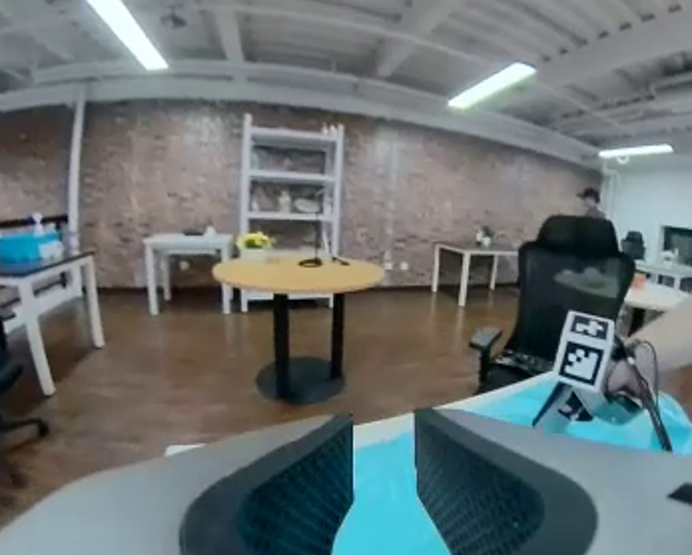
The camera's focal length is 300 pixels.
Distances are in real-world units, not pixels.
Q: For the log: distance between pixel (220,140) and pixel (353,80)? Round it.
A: 172 centimetres.
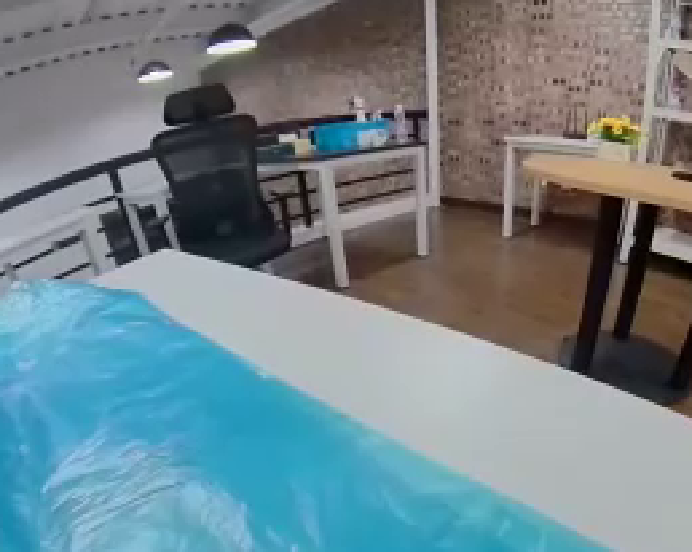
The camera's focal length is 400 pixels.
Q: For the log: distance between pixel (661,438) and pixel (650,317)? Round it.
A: 218 centimetres.
